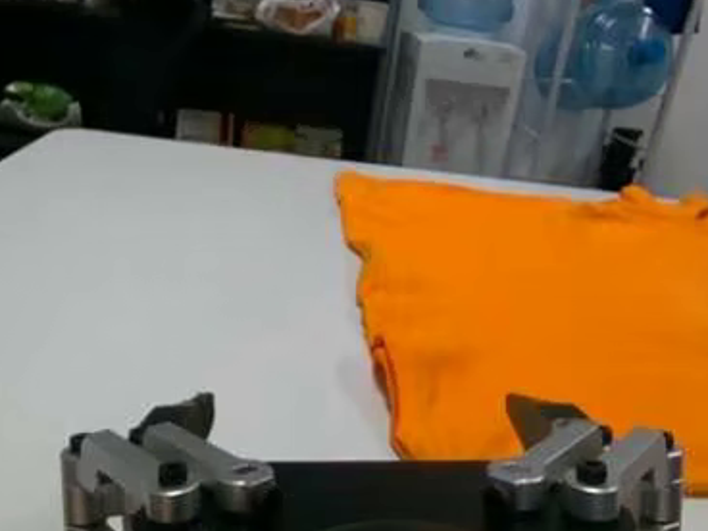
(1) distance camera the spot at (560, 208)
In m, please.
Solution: 0.620 m
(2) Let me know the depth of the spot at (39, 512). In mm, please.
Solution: 227 mm
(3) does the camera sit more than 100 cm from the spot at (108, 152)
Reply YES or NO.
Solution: NO
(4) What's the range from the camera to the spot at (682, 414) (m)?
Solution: 0.335 m
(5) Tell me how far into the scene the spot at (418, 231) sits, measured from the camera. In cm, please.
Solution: 51.9 cm
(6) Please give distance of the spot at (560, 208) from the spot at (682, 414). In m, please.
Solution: 0.316 m
